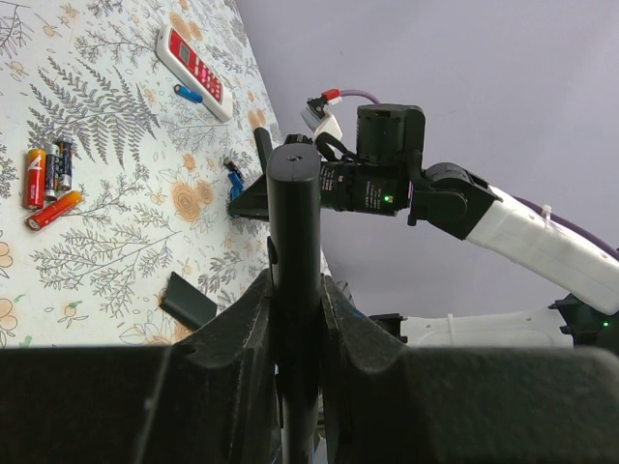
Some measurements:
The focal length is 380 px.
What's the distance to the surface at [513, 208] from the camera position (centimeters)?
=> 38.6 cm
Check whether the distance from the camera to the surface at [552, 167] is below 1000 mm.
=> Yes
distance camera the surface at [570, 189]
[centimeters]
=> 65.7 cm
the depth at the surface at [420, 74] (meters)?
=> 0.694 m
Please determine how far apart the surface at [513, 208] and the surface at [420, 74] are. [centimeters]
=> 40.8 cm
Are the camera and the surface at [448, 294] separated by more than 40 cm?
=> Yes
